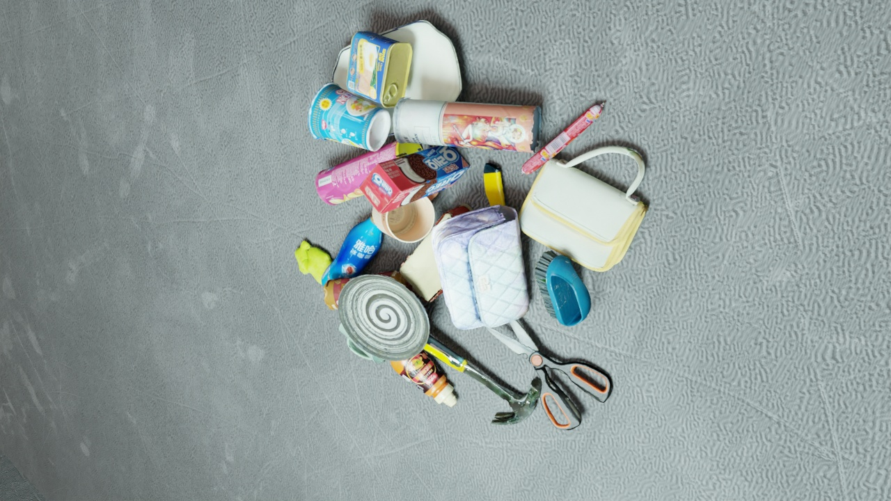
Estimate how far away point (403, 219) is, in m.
1.038
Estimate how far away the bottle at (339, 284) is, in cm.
117.4
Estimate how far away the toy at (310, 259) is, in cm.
129.9
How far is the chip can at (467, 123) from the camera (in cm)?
95.9
